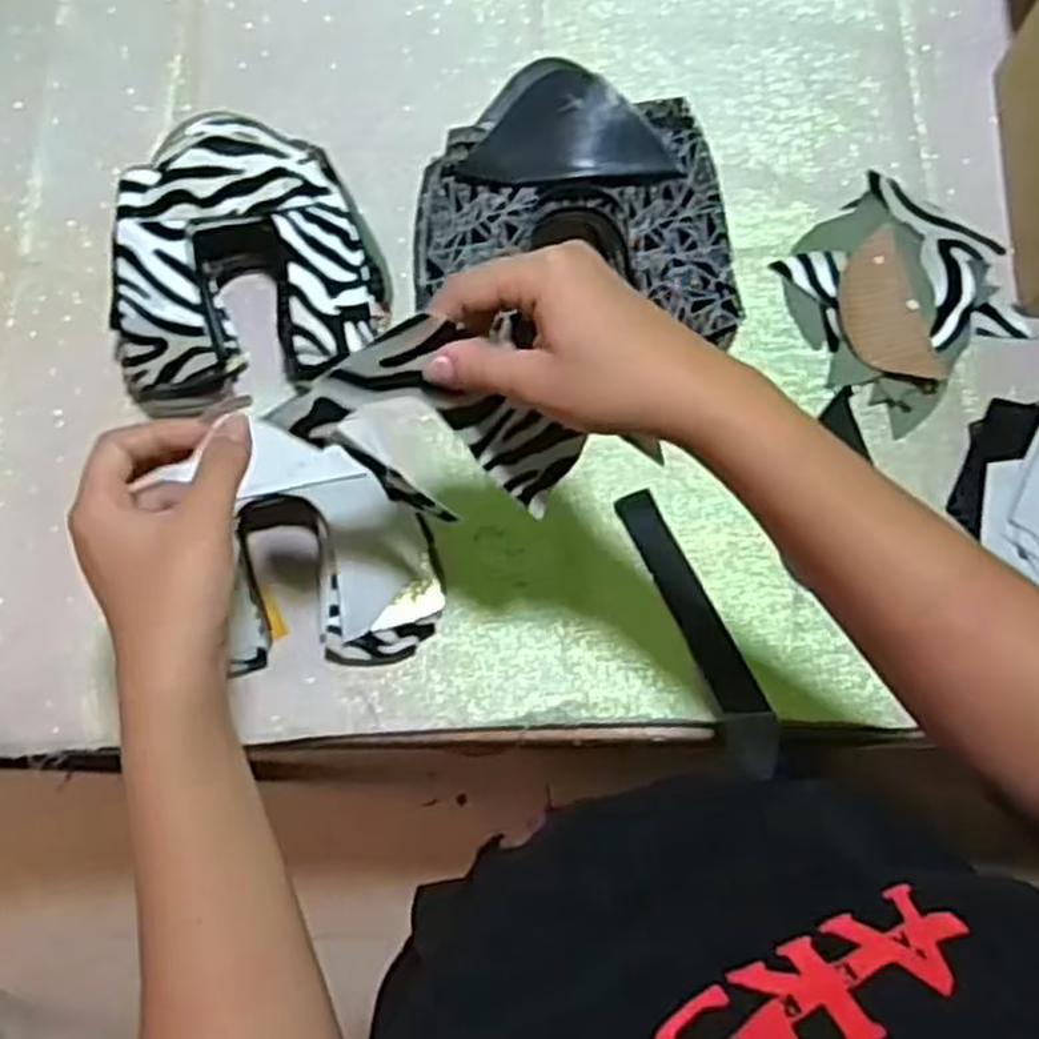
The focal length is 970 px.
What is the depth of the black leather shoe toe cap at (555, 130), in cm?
58.9
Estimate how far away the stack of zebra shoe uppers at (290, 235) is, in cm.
61.7
